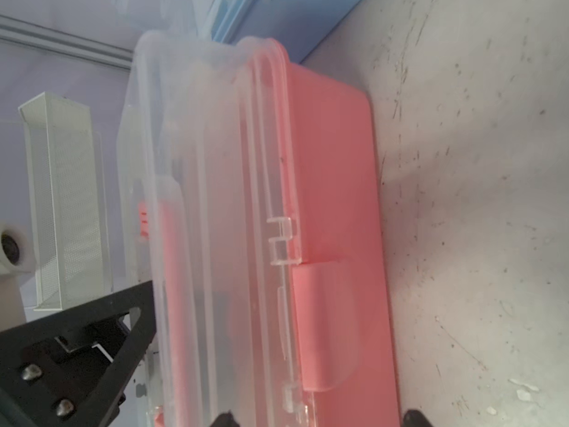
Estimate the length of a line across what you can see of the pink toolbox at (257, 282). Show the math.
Actual size ≈ 12.3 cm
Opposite edges: (155, 292), (383, 271)
Apparent size = √((383 − 155)² + (292 − 271)²) = 229 px
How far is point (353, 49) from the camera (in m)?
0.207
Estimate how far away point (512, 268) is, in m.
0.137
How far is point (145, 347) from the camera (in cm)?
17.3
